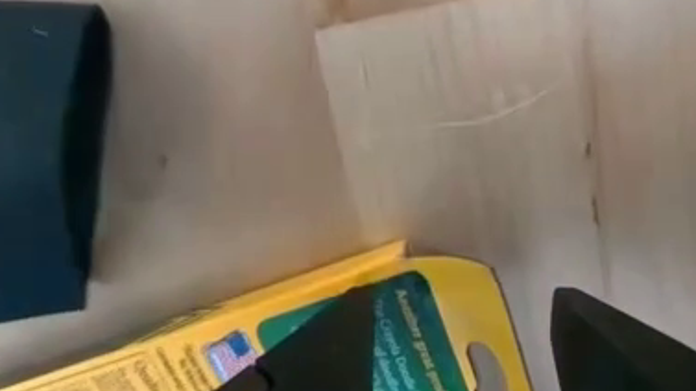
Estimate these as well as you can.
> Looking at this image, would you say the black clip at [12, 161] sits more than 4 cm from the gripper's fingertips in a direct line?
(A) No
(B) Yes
B
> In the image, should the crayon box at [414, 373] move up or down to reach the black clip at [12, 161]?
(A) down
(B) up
B
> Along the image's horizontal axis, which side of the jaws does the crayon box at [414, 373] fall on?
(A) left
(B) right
A
